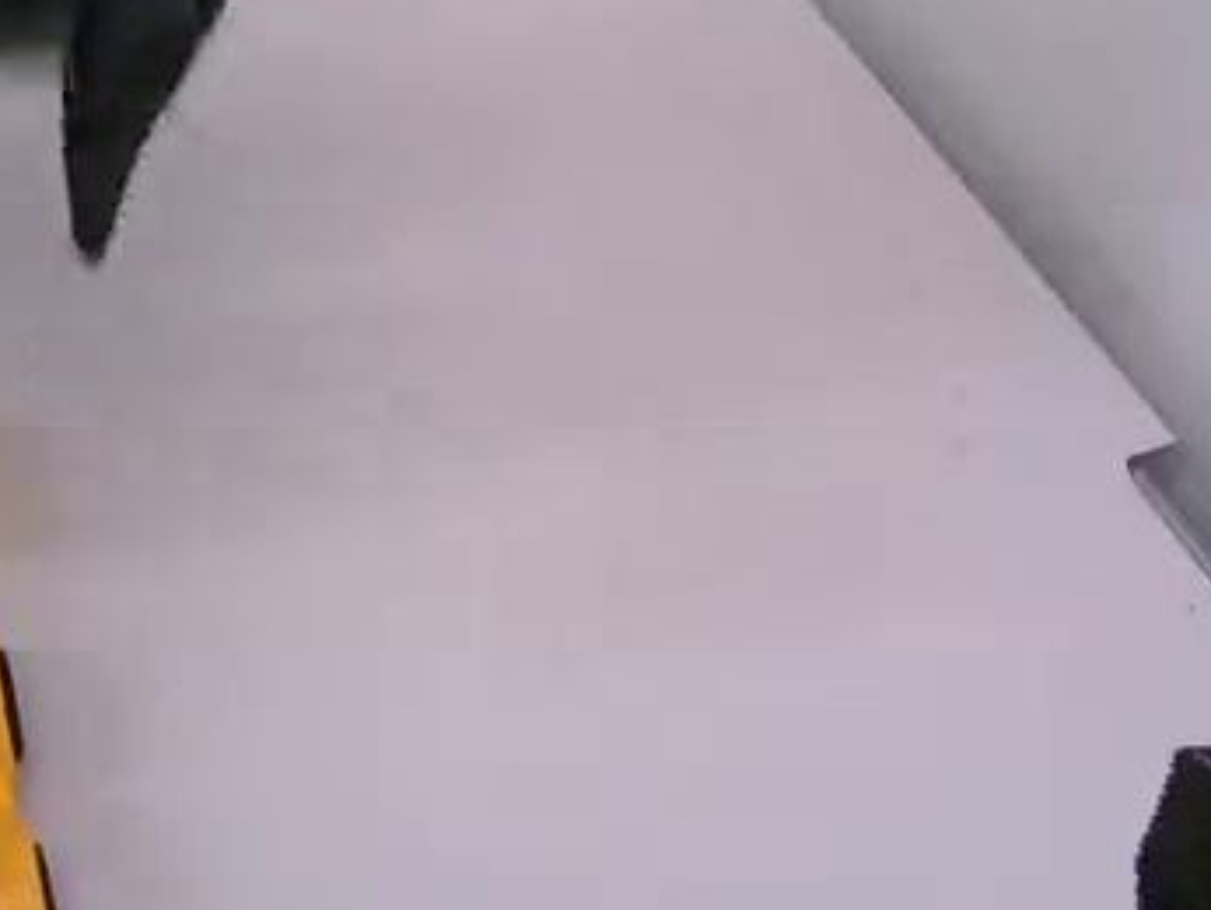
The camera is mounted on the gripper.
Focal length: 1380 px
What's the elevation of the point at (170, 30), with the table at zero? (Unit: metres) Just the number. 0.164
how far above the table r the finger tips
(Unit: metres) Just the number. 0.236
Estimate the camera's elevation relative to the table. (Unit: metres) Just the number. 0.328
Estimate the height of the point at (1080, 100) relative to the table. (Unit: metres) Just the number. 0.046
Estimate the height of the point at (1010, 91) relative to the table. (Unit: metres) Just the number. 0.026
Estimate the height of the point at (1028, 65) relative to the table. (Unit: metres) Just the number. 0.039
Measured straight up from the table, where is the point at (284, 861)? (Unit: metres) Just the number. 0.000
